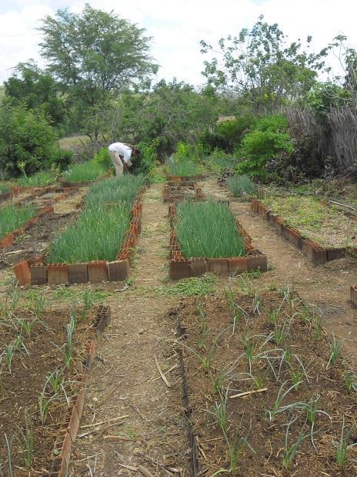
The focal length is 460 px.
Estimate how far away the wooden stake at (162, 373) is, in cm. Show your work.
Opposite edges: (154, 356), (169, 387)
Actual size ≈ 22.6 cm
Apparent size = sqrt((169 - 154)^2 + (387 - 356)^2) = 34 px
Distance = focal length * actual size / apparent size = 460 * 22.6 / 34 = 305.8 cm
